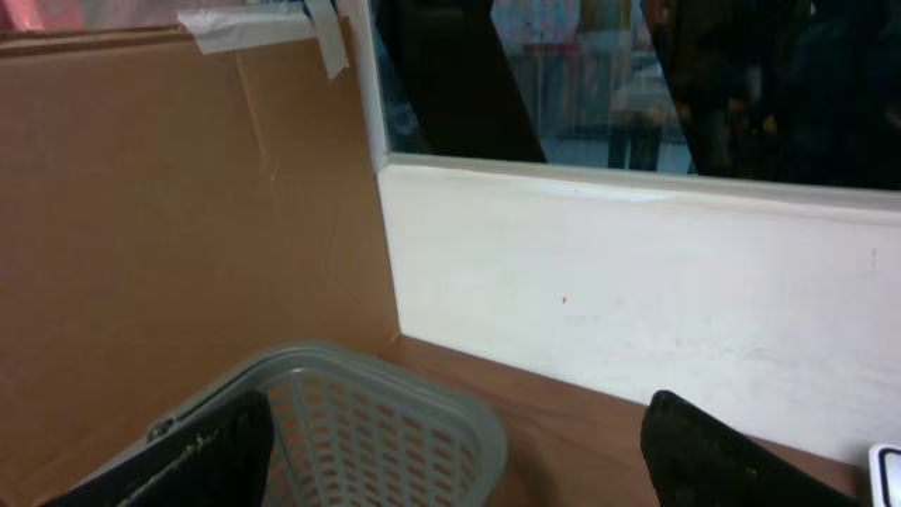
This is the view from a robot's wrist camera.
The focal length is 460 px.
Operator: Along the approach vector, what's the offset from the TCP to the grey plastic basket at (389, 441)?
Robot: around 27.4 cm
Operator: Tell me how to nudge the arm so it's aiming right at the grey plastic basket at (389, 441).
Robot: 6.8 cm left; 31.7 cm down
